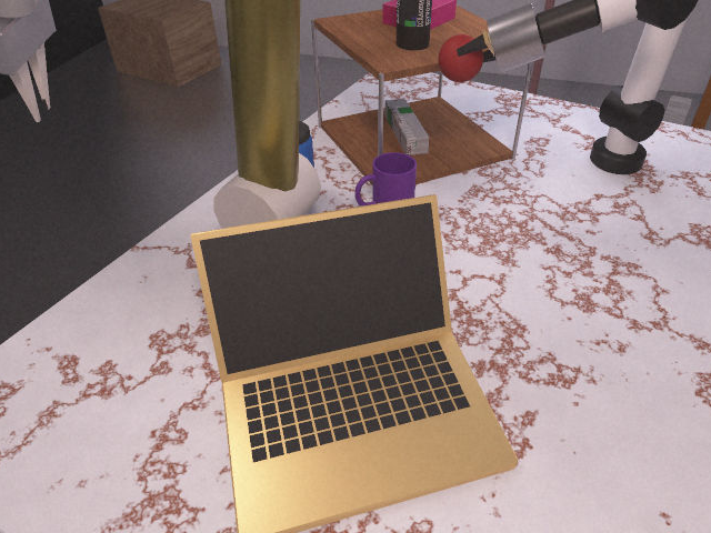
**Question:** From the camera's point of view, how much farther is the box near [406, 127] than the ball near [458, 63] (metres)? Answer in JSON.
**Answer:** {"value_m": 0.362}

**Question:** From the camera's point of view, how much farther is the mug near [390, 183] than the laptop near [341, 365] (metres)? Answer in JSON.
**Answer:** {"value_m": 0.206}

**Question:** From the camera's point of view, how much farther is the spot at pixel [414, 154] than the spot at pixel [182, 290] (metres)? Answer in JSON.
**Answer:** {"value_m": 0.268}

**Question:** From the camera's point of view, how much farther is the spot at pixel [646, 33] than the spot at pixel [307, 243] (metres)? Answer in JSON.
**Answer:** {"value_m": 0.252}

